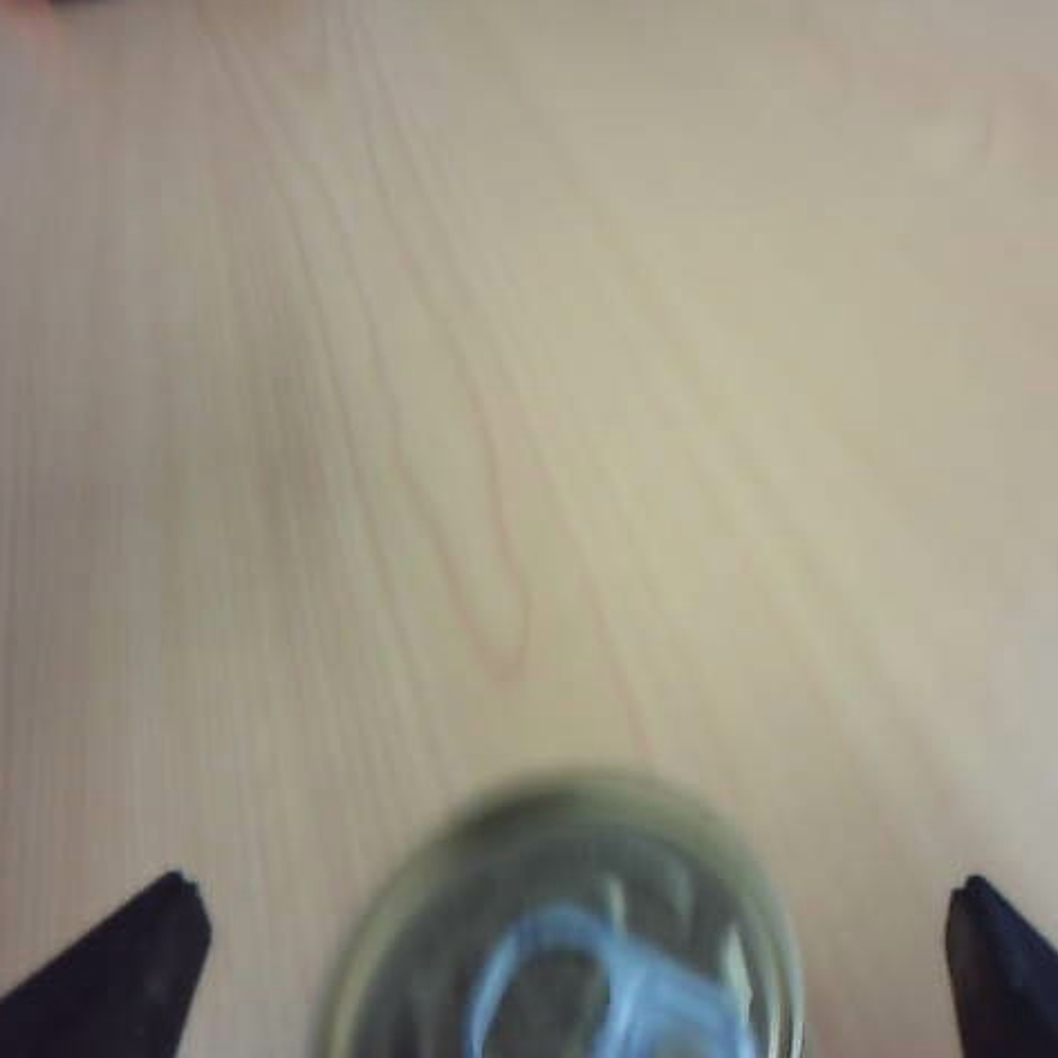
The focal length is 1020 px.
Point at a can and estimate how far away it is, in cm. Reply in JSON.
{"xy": [586, 917], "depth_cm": 19.4}
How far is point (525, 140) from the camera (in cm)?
40.8
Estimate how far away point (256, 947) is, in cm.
20.5
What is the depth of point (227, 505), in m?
0.29
